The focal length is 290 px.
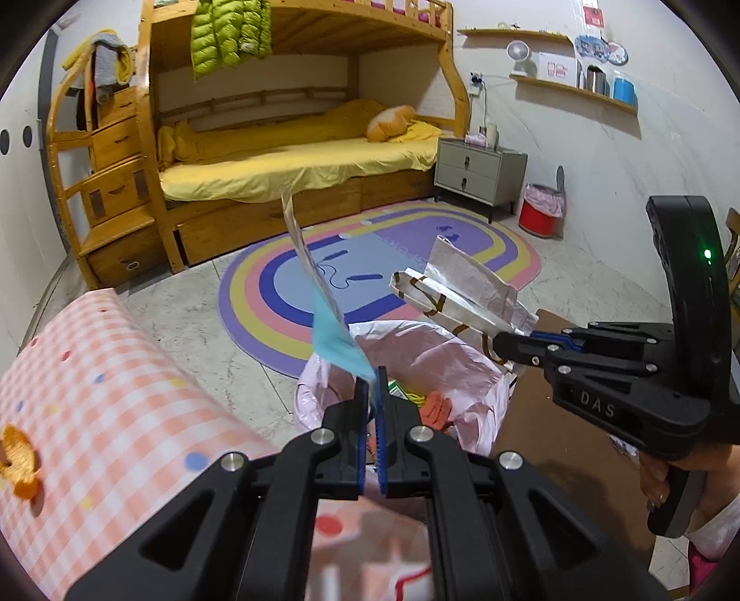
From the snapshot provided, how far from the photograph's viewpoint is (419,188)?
165.5 cm

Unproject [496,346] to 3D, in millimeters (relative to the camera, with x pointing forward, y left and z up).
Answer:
(177, -85, -22)

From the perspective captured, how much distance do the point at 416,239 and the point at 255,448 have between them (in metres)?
1.226

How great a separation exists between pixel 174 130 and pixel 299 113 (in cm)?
126.4

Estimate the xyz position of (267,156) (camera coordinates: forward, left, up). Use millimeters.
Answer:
(1213, 509, 785)

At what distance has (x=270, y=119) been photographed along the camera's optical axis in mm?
2035

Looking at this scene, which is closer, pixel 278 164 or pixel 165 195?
pixel 165 195

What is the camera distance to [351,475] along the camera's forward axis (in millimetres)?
68

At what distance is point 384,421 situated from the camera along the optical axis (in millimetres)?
87

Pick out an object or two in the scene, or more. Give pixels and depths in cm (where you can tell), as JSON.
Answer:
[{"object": "clear plastic wrapper", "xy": [323, 318]}, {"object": "red bin", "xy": [539, 217], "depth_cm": 135.1}, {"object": "pink checked cloth", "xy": [115, 416]}, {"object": "pink-lined trash bin", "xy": [462, 364], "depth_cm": 42.0}]

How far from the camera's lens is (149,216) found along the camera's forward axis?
91.4cm

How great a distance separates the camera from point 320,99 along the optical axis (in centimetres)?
216.7

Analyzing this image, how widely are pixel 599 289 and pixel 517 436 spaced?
4.160 ft

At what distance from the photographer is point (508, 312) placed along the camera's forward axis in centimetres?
17.3

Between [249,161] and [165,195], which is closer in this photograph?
[165,195]

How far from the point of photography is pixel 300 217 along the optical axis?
129.2cm

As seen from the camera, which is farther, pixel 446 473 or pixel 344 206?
pixel 344 206

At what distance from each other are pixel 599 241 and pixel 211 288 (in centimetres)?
203.0
